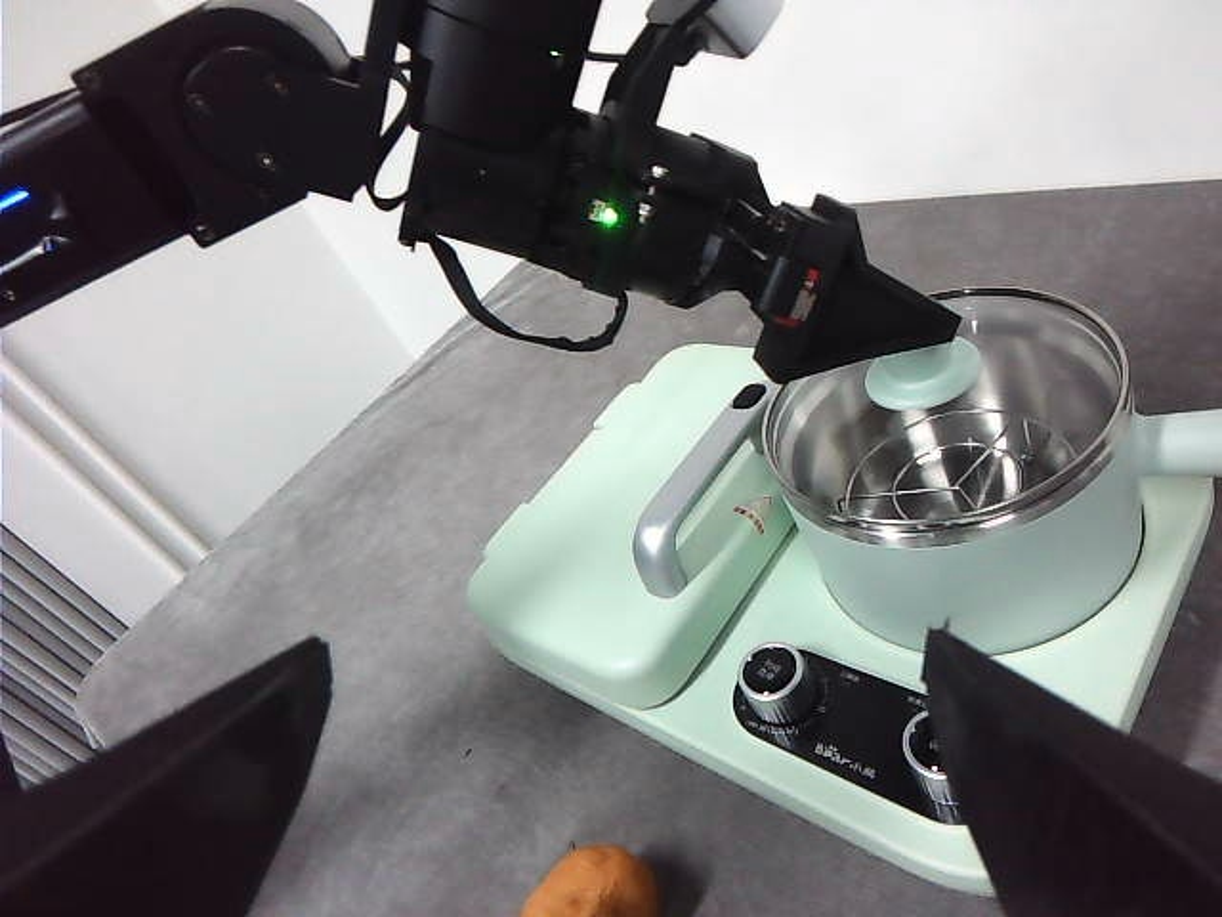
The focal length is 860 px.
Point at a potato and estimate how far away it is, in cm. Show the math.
Pixel: (596, 879)
Opposite edges: (543, 881), (653, 881)
Apparent size = 653 - 543 = 110 px
Physical size ~ 5.3 cm
Distance from the camera = focal length * physical size / apparent size = 860 * 5.3 / 110 = 41.4 cm
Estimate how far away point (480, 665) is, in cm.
60.8
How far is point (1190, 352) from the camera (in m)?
0.536
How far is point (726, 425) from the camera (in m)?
0.477
